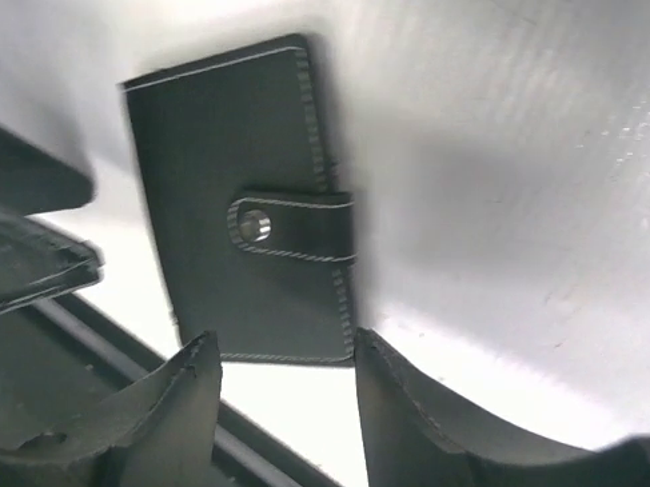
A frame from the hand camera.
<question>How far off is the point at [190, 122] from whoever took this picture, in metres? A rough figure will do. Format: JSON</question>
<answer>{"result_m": 0.17}</answer>
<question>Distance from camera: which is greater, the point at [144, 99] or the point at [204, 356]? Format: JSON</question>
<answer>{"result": "point at [144, 99]"}</answer>
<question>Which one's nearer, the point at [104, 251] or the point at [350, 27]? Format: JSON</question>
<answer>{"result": "point at [350, 27]"}</answer>
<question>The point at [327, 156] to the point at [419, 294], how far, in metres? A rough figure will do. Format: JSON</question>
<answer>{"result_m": 0.05}</answer>
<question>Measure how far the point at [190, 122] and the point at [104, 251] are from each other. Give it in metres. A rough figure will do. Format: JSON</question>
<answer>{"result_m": 0.10}</answer>
